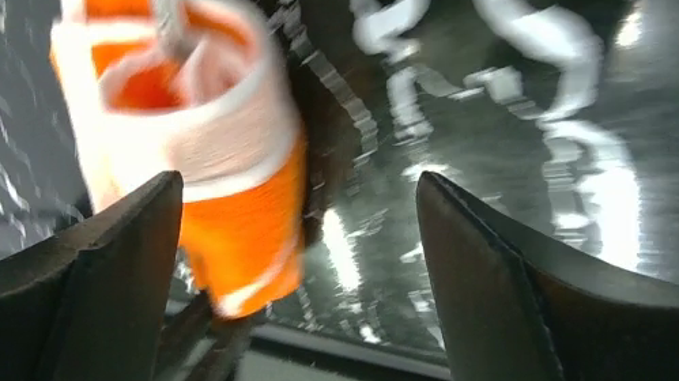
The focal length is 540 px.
Would you say the orange towel at x=215, y=120 is less than 0.05 meters from the gripper's fingertips? (Y/N) Y
